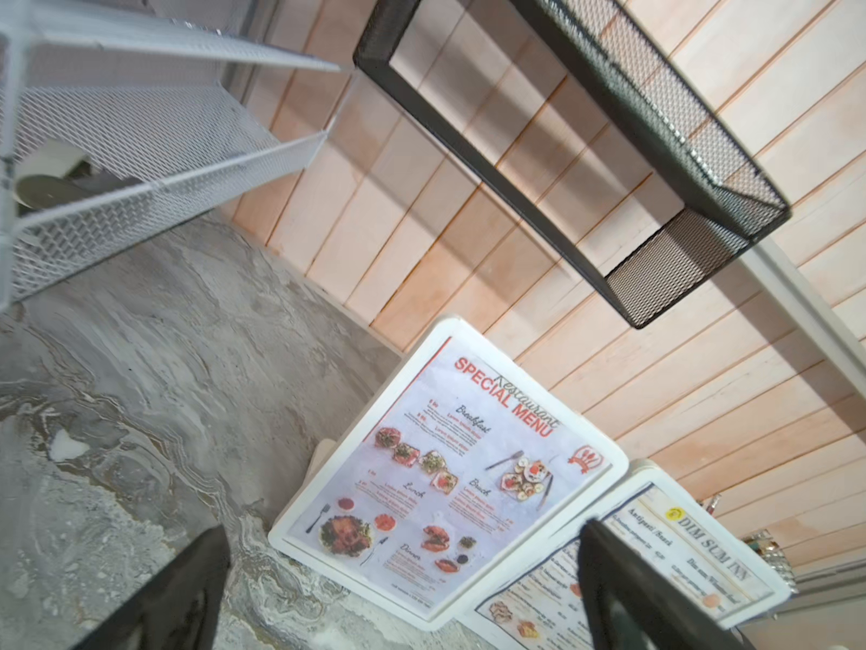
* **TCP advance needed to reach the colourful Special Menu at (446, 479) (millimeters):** 124
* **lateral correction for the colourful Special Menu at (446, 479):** right
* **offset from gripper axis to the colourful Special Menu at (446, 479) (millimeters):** right by 31 and down by 115
